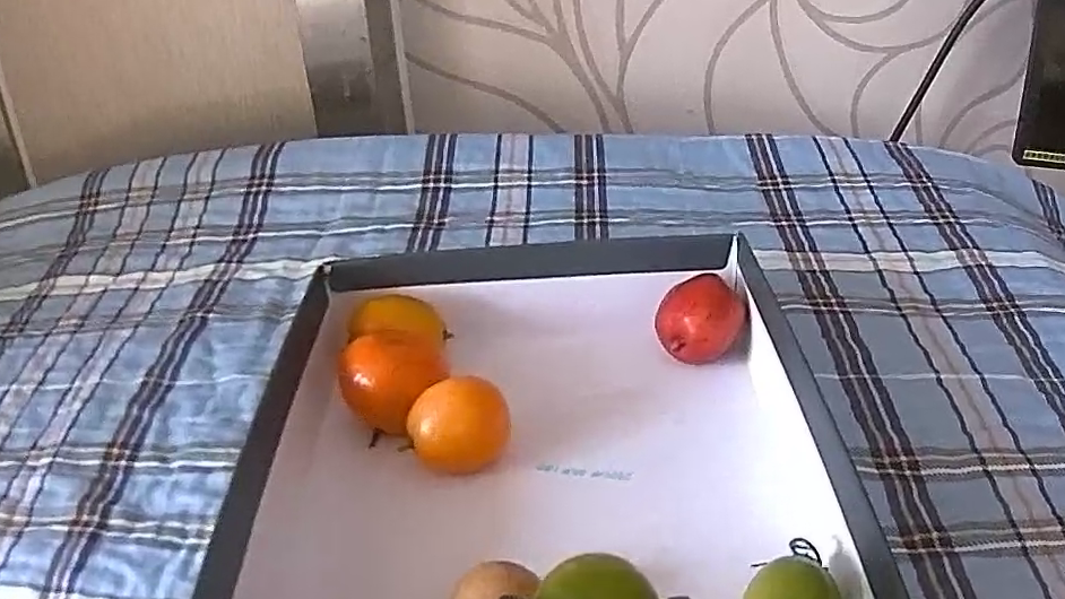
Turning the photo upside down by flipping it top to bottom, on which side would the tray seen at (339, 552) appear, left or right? Left
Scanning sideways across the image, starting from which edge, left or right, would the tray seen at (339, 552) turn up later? Right
